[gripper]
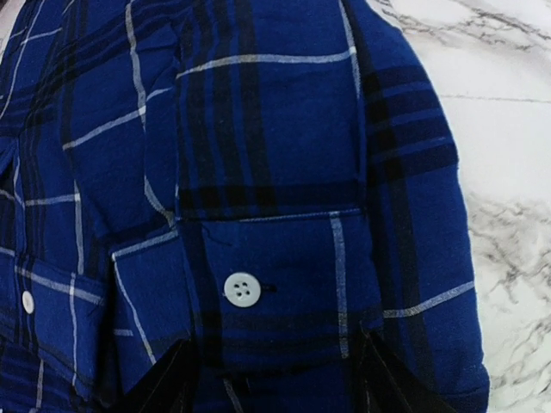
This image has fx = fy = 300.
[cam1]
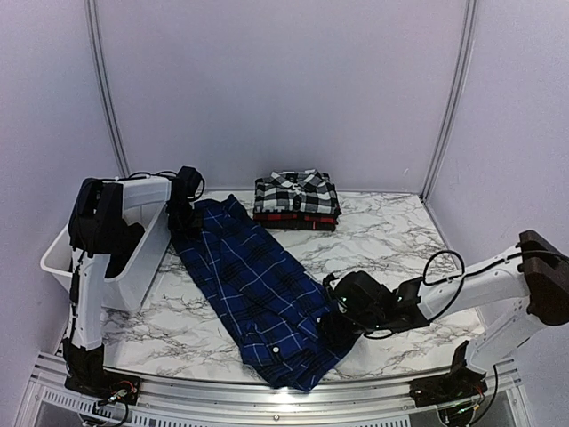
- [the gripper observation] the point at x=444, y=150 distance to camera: 90 mm.
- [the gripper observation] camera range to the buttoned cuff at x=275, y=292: 91 mm.
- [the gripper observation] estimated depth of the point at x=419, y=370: 82 mm.
